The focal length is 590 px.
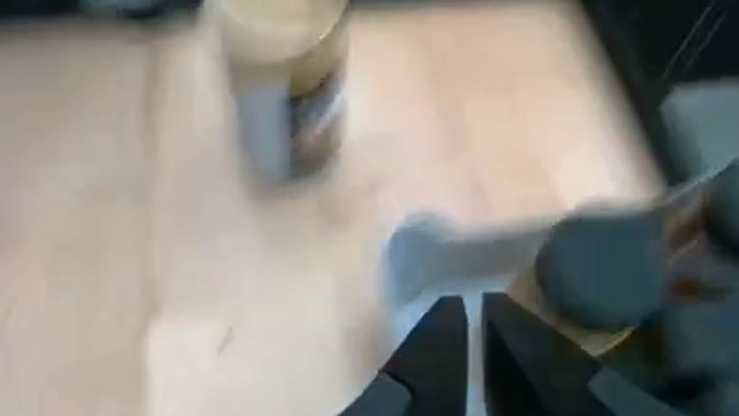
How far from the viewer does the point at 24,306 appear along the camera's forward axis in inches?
11.79

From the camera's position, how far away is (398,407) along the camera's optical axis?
64 millimetres

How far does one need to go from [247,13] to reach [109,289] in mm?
155

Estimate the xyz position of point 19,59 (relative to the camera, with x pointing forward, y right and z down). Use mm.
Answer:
(381, -217, -92)

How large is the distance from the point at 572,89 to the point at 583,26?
0.207ft

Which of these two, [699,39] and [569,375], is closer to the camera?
[569,375]

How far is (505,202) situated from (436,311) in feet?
0.856

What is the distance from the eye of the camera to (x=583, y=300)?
0.200 metres

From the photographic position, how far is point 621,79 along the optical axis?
1.291 feet

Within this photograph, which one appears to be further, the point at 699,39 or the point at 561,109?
the point at 699,39

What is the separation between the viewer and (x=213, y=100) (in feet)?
1.226

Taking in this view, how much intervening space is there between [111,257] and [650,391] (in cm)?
26.6

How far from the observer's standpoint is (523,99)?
391 mm

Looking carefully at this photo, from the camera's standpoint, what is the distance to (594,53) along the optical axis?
16.29 inches

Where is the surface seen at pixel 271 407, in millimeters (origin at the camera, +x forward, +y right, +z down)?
(280, -46, 95)

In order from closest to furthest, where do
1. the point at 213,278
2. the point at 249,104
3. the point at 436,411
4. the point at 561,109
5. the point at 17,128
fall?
the point at 436,411 → the point at 249,104 → the point at 213,278 → the point at 17,128 → the point at 561,109

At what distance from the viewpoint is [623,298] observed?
20.2 centimetres

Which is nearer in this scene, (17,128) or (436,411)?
(436,411)

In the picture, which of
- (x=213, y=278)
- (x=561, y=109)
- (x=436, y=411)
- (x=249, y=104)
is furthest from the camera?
(x=561, y=109)

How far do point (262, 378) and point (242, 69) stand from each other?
0.475 ft

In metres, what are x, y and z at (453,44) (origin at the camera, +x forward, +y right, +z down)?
(0.413, 0.060, -0.115)

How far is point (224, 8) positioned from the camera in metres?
0.261

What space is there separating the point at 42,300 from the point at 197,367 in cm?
8.6
